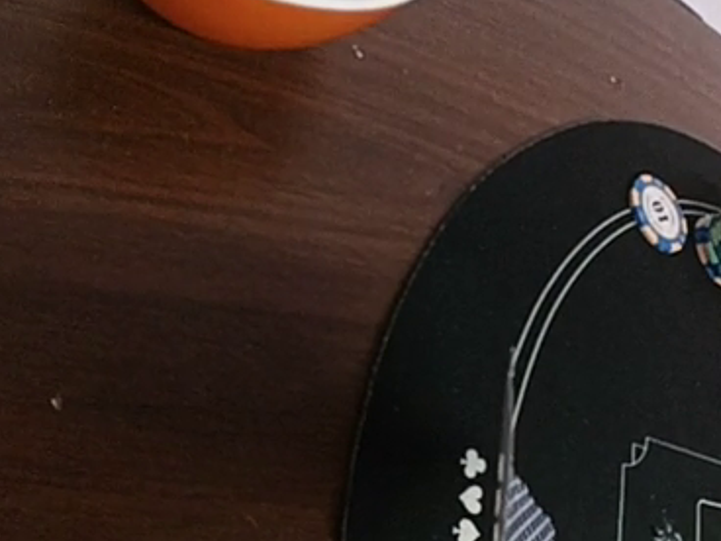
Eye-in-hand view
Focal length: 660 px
**Question:** I want to know how far the surface at 543,459 is from the camera. Use centimetres.
**Answer:** 21

**Question:** What's the z-distance of the surface at 473,528 from the camera in centimetres?
**Answer:** 19

**Question:** Judging by depth only, is the surface at 230,445 nearer to the viewer than the surface at 120,10?
**Answer:** yes

**Question:** How much distance separates the camera from the surface at 428,32 in centimetres?
**Answer:** 27

**Question:** How far off is the surface at 240,316 from whoever took this picture in centimetres?
**Answer:** 18

**Question:** At what distance from the camera does the surface at 61,149 appear in centimetres?
**Answer:** 18

